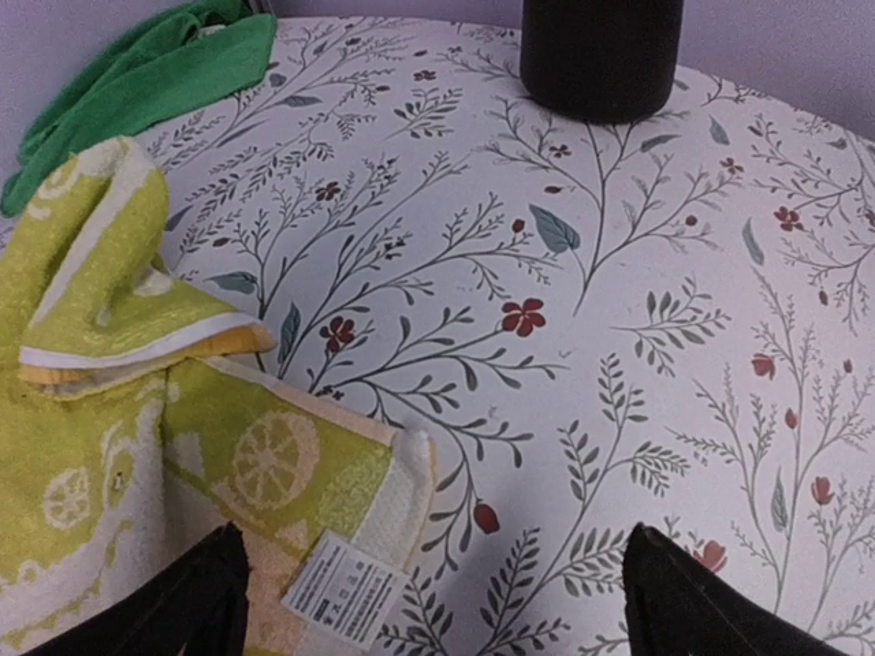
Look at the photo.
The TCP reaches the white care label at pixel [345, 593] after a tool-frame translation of 3 cm to the left, 5 cm down and 2 cm forward.
